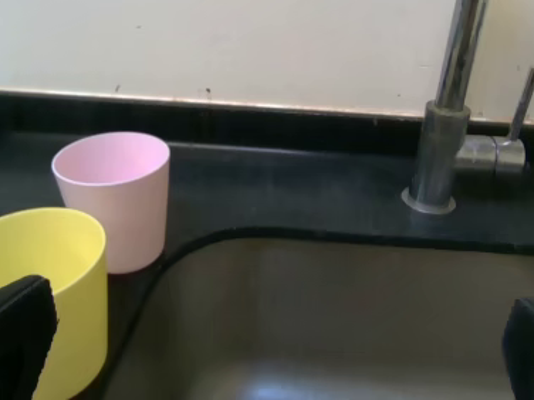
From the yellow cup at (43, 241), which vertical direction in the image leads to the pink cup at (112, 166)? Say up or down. Up
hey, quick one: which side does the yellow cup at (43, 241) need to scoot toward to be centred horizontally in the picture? Right
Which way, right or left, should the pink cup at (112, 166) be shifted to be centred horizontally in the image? Right
